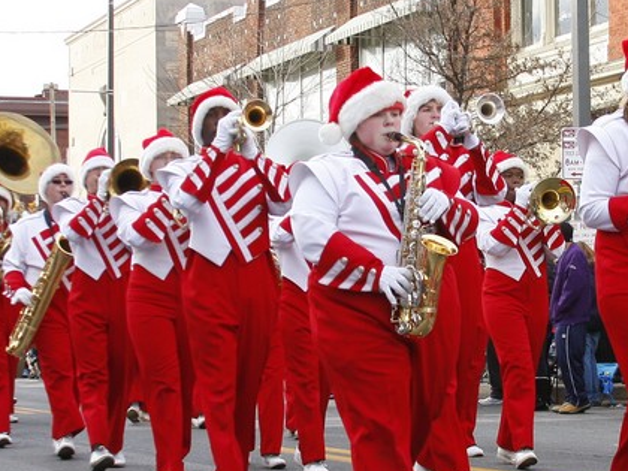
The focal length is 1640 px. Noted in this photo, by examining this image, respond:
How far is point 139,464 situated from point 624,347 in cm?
537

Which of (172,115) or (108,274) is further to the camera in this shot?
(172,115)

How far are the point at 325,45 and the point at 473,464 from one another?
27.5m

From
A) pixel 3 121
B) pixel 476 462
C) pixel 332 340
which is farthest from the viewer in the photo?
pixel 3 121

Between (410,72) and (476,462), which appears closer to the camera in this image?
(476,462)

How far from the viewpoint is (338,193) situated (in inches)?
279

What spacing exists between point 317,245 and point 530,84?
21950 mm

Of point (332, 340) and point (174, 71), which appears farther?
point (174, 71)

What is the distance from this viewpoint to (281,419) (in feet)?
37.5

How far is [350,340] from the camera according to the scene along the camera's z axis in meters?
6.75

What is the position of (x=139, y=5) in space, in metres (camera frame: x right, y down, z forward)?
(-5.66, -7.50, 53.96)

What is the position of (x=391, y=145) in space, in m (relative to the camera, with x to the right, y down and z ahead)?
(0.34, -0.39, 7.21)

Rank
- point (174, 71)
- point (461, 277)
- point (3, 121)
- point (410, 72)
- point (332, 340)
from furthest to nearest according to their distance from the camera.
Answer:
1. point (174, 71)
2. point (410, 72)
3. point (3, 121)
4. point (461, 277)
5. point (332, 340)

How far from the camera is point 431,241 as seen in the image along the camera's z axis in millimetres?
6889

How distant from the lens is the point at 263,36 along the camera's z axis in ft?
139

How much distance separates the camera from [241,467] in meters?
8.56

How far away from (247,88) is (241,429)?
29.7m

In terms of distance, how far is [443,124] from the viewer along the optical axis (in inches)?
358

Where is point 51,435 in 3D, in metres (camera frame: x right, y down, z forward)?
(-2.23, 1.71, 14.13)

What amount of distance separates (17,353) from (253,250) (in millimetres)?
5393

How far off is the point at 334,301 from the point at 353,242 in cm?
26

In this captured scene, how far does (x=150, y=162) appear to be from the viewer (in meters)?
10.8

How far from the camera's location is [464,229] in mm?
7328
